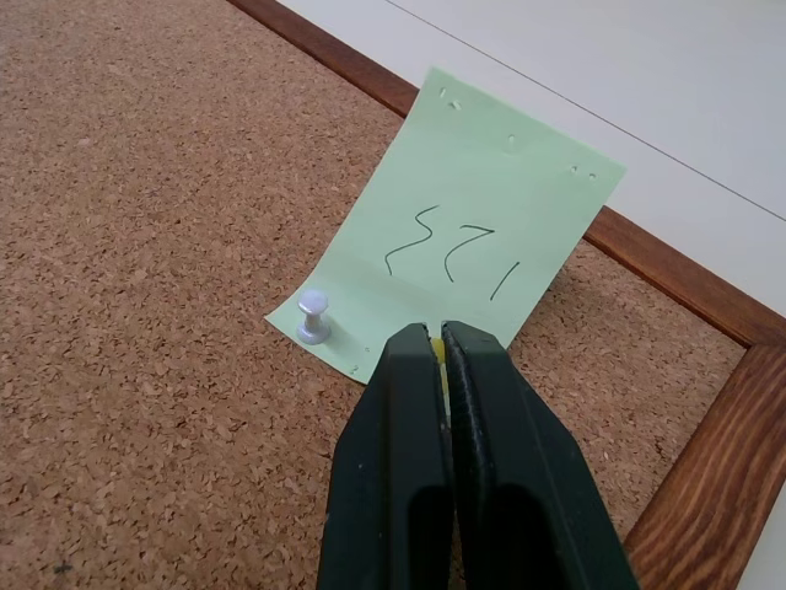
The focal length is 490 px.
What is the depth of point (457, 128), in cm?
12.0
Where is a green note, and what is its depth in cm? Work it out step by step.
Pixel: (482, 197)
Endpoints: (356, 379), (530, 118)
Apparent size = sqrt((530 - 356)^2 + (379 - 118)^2) = 314 px
Real size: about 7.3 cm
Distance = focal length * real size / apparent size = 490 * 7.3 / 314 = 11.4 cm
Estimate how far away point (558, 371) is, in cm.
11.7
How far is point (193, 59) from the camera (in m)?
0.189
